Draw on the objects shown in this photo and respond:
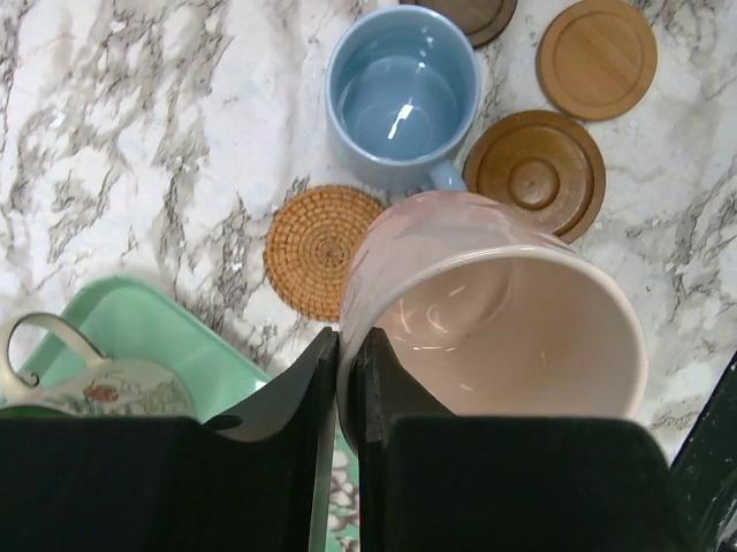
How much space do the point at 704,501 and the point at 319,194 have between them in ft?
1.35

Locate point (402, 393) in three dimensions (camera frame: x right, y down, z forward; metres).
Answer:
(0.006, 0.022, 0.089)

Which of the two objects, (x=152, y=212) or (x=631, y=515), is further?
(x=152, y=212)

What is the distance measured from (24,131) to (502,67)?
0.38 meters

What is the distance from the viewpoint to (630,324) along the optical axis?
0.12 metres

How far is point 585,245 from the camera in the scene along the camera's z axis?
1.178 feet

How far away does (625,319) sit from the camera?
0.12m

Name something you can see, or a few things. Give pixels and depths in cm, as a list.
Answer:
- glossy pink ceramic mug (495,334): 19.3 cm

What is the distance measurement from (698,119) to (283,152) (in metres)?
0.33

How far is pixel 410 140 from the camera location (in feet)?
1.12

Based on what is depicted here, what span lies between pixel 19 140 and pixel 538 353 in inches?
16.17

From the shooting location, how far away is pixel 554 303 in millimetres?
164

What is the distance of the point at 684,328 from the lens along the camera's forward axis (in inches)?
14.38

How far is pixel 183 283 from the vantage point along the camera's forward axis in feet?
1.19

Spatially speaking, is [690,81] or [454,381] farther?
[690,81]

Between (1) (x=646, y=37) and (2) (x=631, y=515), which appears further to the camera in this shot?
(1) (x=646, y=37)

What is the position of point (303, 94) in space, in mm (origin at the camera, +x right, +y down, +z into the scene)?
(-54, -145, 348)

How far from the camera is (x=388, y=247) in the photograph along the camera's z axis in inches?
5.47
